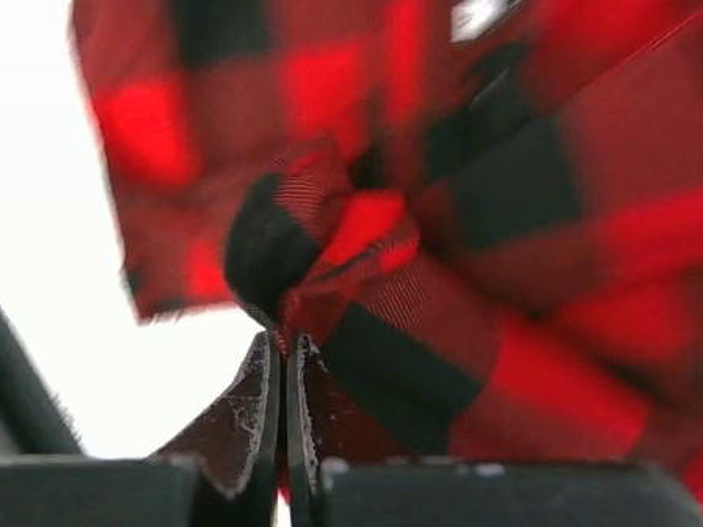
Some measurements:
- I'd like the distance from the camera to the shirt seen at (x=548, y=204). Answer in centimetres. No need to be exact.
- That's 17 centimetres.
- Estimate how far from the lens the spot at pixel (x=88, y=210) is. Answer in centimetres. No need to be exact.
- It's about 24 centimetres away.
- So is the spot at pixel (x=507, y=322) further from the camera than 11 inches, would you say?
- no
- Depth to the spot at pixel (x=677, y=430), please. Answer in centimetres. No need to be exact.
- The depth is 17 centimetres.
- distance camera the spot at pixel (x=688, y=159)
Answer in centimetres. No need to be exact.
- Roughly 16 centimetres.
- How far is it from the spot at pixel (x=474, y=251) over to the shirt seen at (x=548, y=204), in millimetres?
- My estimate is 24 millimetres.
